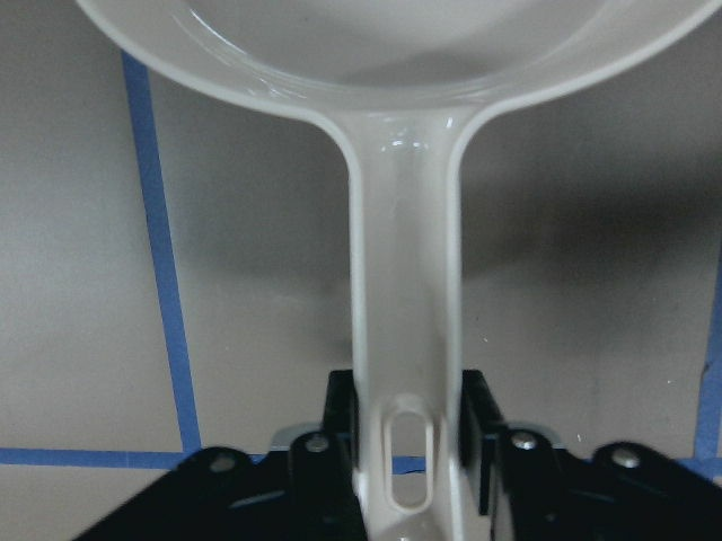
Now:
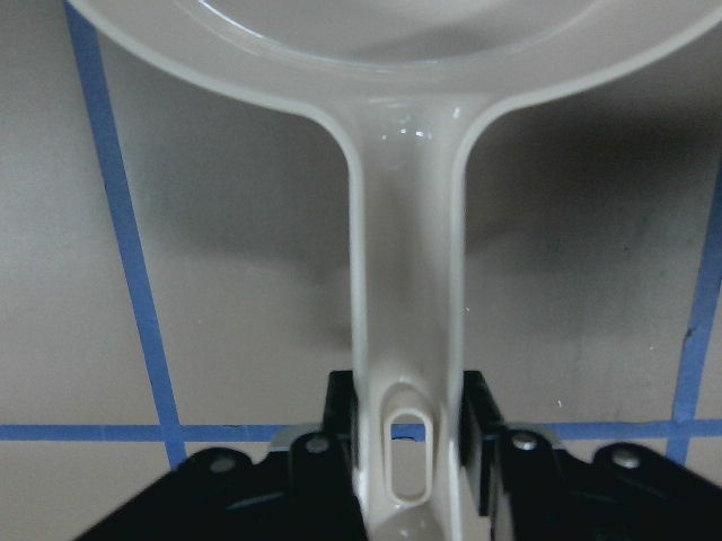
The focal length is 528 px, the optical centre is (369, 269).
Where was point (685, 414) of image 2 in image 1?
[707, 451]
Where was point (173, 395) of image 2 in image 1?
[197, 422]
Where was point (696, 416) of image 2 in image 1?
[718, 453]
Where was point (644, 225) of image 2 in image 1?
[656, 259]
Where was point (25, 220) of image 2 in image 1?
[70, 249]
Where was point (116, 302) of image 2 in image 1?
[149, 328]
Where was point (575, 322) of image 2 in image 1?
[592, 355]
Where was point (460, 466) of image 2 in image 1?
moved
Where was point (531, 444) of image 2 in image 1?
on the gripper
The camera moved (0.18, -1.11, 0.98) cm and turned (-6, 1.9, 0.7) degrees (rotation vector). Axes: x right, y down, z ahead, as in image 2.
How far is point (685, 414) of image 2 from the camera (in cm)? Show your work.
Match in image 1: (707, 451)
Lens distortion: small
With the camera's turn undone = (707, 451) rotated by (6, -1.9, -0.7) degrees = (675, 384)
Shift in y = 384 − 414 = -30 px
Pixels from centre = 384 − 269 = 115 px
Depth = (focal length × move down − pixels from centre × move ahead) ÷ shift = (528 × (-1.11) − 115 × 0.98) ÷ (-30) = (-586.08 − 112.7) ÷ (-30) = -698.78 ÷ (-30) = 23.3 cm
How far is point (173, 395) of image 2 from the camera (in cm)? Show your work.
Match in image 1: (197, 422)
Lens distortion: small
With the camera's turn undone = (197, 422) rotated by (6, -1.9, -0.7) degrees = (183, 367)
Shift in y = 367 − 395 = -28 px
Pixels from centre = 367 − 269 = 98 px
Depth = (focal length × move down − pixels from centre × move ahead) ÷ shift = (528 × (-1.11) − 98 × 0.98) ÷ (-28) = (-586.08 − 96.04) ÷ (-28) = -682.12 ÷ (-28) = 24.4 cm
